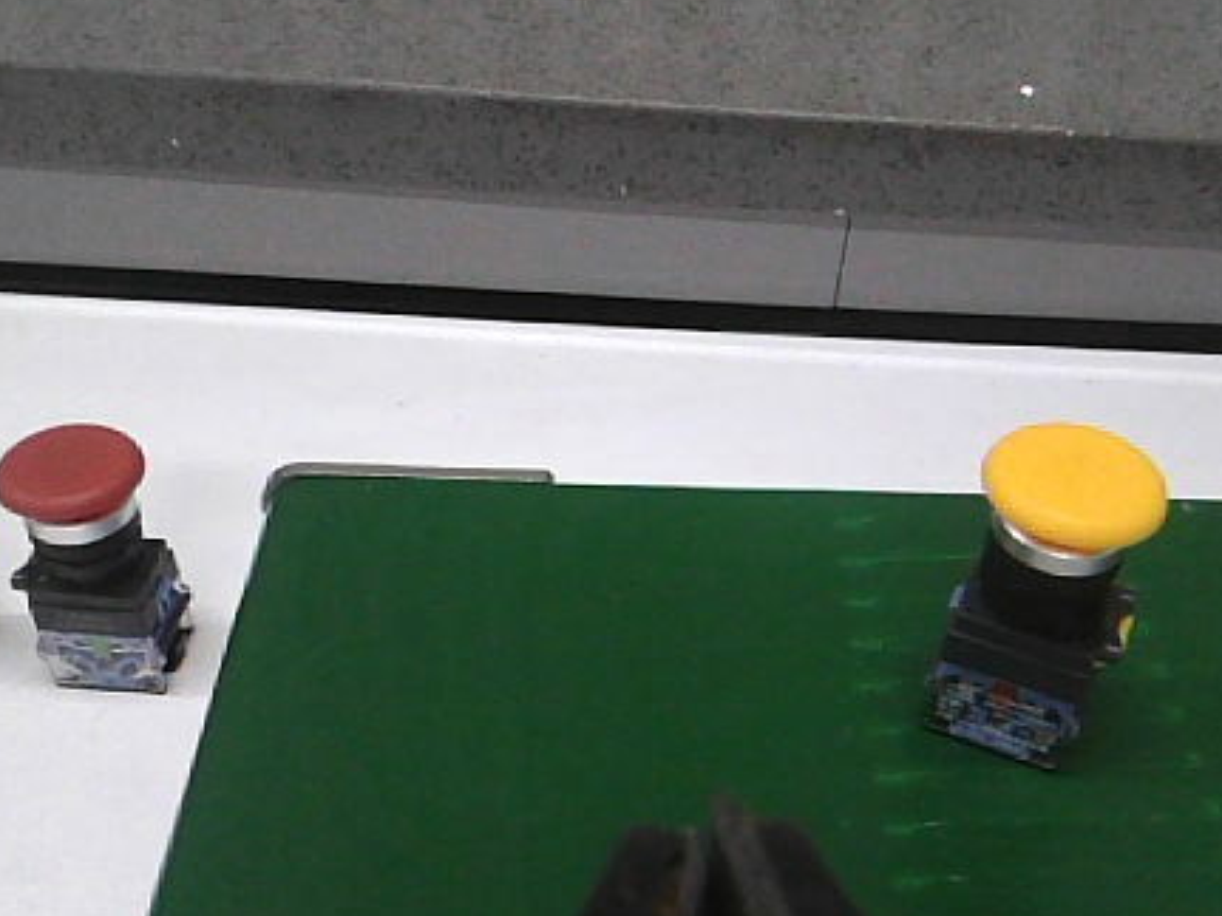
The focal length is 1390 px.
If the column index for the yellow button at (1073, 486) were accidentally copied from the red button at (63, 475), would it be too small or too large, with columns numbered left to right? too small
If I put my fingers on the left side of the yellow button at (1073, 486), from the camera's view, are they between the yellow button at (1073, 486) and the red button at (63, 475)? yes
